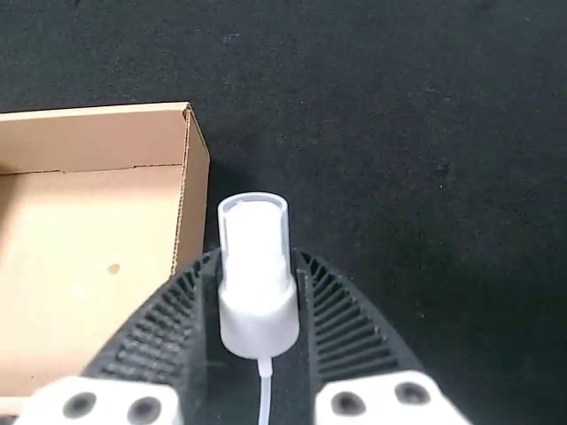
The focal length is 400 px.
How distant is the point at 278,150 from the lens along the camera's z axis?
281mm

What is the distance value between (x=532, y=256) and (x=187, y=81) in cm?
27.3

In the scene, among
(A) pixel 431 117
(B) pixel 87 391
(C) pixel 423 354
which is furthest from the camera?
(A) pixel 431 117

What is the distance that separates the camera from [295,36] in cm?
33.7

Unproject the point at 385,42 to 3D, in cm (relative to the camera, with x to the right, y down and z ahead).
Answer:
(7.7, -13.8, 32.5)

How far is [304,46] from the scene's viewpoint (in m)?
0.330

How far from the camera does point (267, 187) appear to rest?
267mm

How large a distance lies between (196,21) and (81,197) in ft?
0.622

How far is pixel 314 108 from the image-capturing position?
297 mm

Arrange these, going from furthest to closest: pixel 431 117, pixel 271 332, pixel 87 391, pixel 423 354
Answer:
pixel 431 117 > pixel 423 354 > pixel 271 332 > pixel 87 391

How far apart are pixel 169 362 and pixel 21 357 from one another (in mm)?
194

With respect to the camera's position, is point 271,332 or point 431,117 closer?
point 271,332

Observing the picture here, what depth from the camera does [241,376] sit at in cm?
20.9

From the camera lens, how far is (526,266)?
22.5 cm

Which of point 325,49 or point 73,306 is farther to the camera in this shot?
point 325,49

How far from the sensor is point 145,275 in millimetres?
242

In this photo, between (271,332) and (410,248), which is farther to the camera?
(410,248)

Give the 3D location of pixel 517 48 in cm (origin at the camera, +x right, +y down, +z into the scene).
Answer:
(17.6, -12.7, 31.0)

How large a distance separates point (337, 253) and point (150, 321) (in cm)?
15.6

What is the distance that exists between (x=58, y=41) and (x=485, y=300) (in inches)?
15.81

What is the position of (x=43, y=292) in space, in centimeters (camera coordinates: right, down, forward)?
(-15.0, 4.8, 24.3)

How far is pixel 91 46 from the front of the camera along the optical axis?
35.3 centimetres

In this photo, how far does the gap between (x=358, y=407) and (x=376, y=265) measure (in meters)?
0.161
